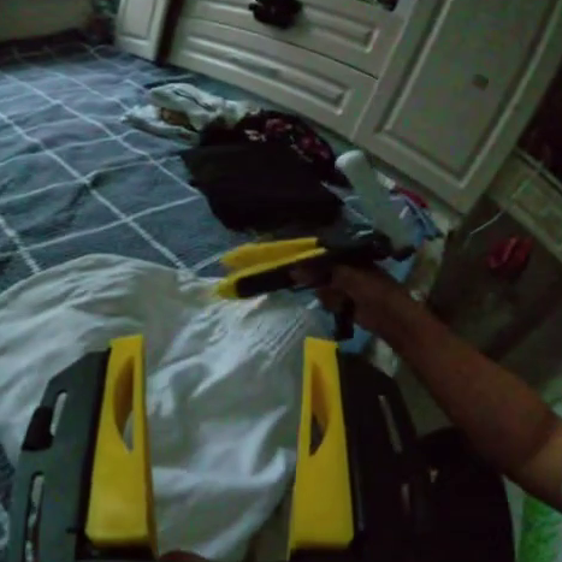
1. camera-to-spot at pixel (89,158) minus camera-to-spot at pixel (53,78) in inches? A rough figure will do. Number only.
-17
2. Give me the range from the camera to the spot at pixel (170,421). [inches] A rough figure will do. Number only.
12
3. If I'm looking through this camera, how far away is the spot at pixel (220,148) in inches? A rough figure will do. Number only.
34
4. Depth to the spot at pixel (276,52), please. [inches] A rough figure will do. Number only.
54
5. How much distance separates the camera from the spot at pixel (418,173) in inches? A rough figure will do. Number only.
52
